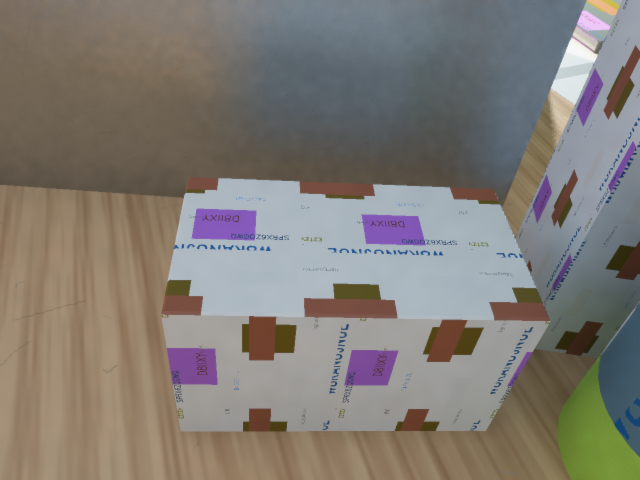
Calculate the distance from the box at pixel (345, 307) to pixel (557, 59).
17.0cm
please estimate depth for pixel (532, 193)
35.4cm
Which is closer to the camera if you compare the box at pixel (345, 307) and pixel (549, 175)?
The box at pixel (345, 307)
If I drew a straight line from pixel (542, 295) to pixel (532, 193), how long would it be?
12.2cm
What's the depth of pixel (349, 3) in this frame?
24.6cm
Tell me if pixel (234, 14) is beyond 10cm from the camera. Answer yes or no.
Yes
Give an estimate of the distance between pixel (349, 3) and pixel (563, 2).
9.3cm
